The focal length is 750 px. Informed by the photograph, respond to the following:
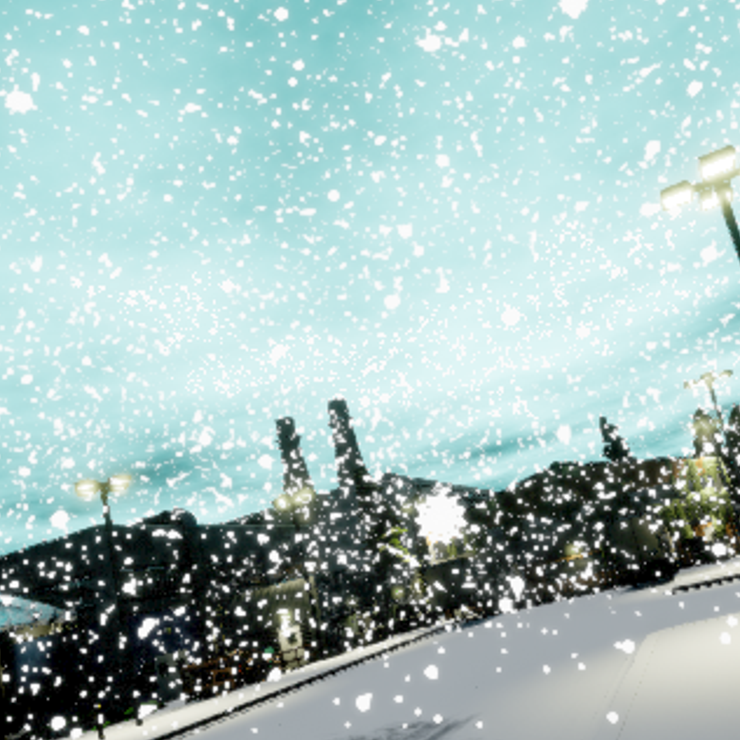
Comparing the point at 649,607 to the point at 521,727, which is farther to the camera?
the point at 649,607

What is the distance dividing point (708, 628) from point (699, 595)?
13.2 metres

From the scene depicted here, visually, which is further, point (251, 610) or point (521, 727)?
point (251, 610)

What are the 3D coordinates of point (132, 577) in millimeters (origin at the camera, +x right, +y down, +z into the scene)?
(-13433, 12114, 42520)

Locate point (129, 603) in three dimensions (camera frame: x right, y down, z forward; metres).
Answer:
(-13.28, 13.29, 41.48)

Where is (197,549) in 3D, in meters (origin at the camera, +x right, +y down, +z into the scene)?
(-10.63, 11.52, 46.54)

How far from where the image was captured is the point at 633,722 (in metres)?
10.0

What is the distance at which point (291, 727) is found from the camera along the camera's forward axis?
19949mm

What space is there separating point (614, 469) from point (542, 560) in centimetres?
938

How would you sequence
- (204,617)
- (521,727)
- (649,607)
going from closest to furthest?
(521,727) < (649,607) < (204,617)

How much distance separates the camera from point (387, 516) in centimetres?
6406

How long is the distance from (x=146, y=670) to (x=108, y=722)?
698cm

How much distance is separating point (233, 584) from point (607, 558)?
94.5 ft

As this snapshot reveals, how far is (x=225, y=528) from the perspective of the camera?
52.0 m

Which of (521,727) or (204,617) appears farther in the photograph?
(204,617)

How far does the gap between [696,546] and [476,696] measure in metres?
36.6

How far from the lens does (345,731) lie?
17.0 m

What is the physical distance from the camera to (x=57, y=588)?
4189 centimetres

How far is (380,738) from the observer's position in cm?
1498

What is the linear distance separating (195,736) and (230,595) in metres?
23.2

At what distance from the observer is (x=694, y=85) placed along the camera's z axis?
9.64m

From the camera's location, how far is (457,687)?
19.8 meters

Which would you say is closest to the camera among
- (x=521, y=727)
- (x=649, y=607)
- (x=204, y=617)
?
(x=521, y=727)
